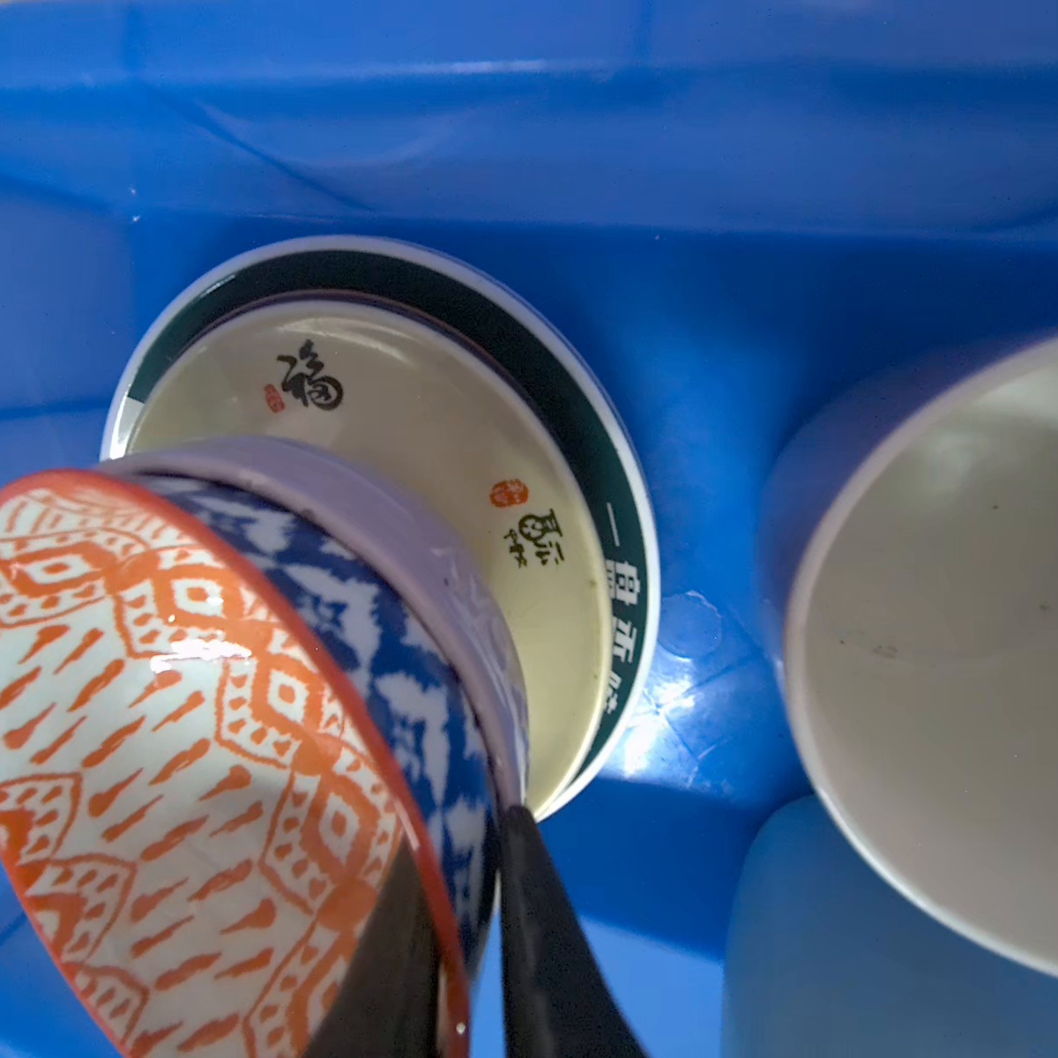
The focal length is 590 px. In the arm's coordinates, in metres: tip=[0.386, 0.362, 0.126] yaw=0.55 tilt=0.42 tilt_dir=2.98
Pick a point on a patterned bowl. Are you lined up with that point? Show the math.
Patterned bowl: at (206, 773)
Where the gripper would land: (541, 664)
Offset right in the picture ~ -0.073 m
Offset up in the picture ~ -0.019 m
Picture right, in the arm's axes = (cos(yaw), sin(yaw)) = (cos(0.55), sin(0.55)) = (0.853, 0.523)
Picture up, in the arm's axes = (-sin(yaw), cos(yaw)) = (-0.523, 0.853)
Move = offset right * picture right + offset up * picture up = -0.073 * (0.853, 0.523) + (-0.019) * (-0.523, 0.853) = (-0.052, -0.054) m
Target = tip + move = (0.386, 0.362) + (-0.052, -0.054) = (0.334, 0.308) m
Length of the move = sqrt((-0.052)**2 + (-0.054)**2) = 0.075 m
Lined up (within 0.02 m)? 0.075 >= 0.02, so no
